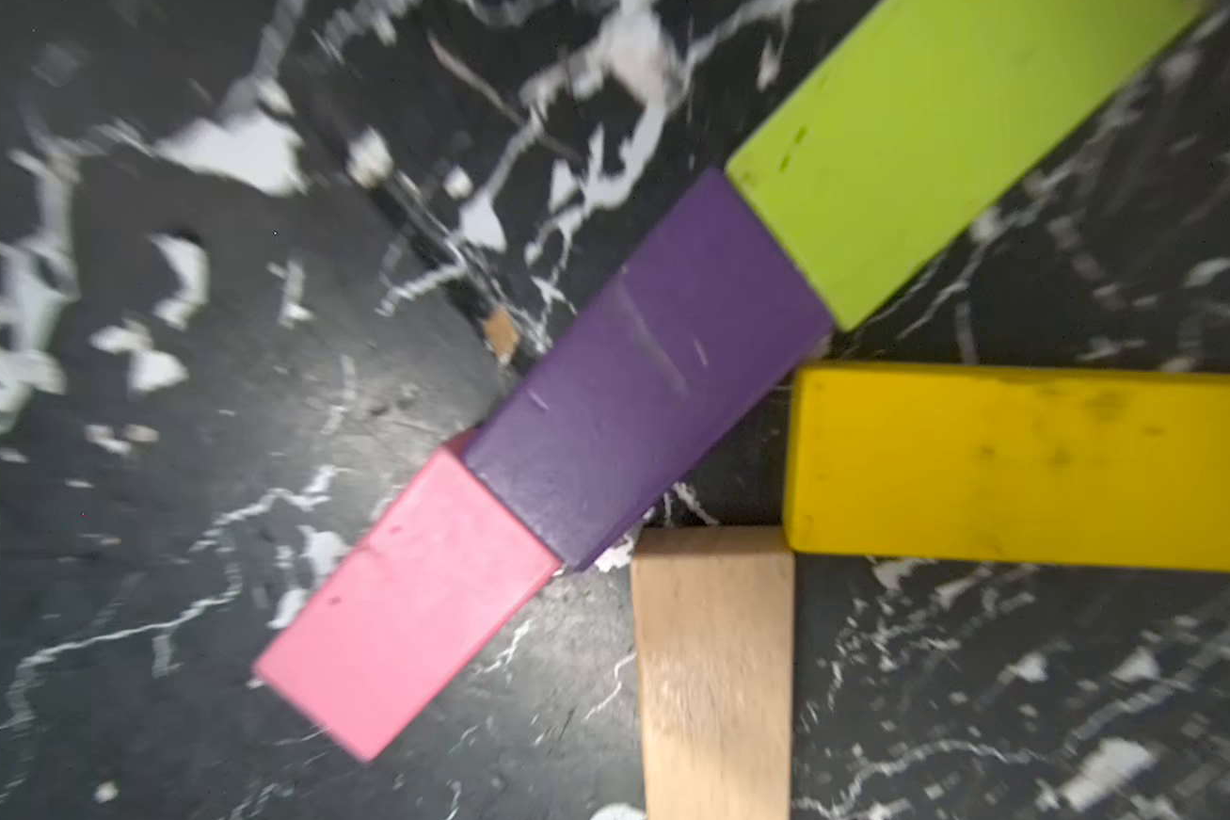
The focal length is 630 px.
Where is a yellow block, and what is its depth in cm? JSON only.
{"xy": [940, 462], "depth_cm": 10.5}
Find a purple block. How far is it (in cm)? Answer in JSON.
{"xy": [708, 317], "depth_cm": 10.0}
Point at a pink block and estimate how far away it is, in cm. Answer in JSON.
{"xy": [444, 569], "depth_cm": 11.5}
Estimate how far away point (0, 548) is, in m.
0.13
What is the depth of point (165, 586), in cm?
13.4
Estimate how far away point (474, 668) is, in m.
0.14
